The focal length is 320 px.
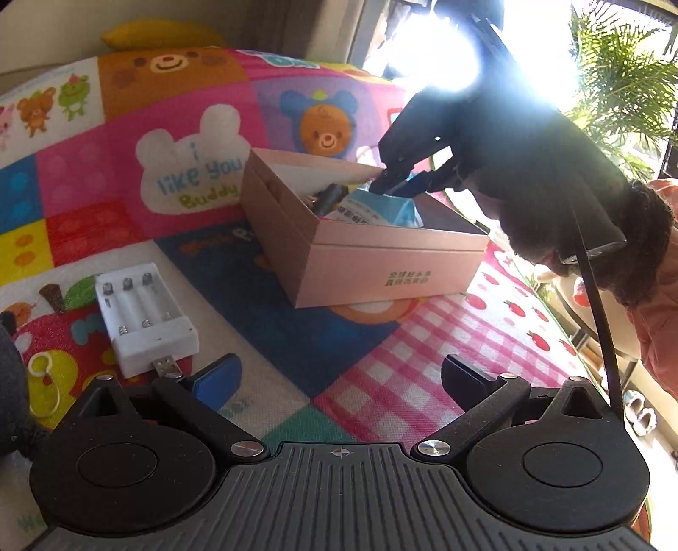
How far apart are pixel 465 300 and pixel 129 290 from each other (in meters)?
0.30

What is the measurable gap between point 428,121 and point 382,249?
0.10 meters

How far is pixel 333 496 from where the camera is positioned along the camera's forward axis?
0.156 ft

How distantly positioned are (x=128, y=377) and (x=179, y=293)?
0.08 metres

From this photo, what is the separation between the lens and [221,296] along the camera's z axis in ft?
0.69

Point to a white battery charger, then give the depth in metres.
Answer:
(144, 314), 0.162 metres

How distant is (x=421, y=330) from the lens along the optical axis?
24.3 centimetres

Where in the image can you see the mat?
(170, 119)

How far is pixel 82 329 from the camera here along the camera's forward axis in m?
0.14

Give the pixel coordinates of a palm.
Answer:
(627, 85)

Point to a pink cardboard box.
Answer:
[382, 263]

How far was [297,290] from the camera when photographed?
0.706 ft

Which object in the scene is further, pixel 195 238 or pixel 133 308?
pixel 195 238

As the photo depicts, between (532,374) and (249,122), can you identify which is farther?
(249,122)

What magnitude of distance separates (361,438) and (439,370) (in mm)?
85

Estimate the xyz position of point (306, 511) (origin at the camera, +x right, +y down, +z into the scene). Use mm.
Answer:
(-6, 40, 43)

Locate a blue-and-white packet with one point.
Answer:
(373, 212)

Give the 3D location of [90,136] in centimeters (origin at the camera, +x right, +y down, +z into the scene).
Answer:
(-28.2, -16.3, 24.8)

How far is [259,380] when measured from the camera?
16.3cm

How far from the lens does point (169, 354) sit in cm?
14.6

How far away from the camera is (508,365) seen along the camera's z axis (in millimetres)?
230
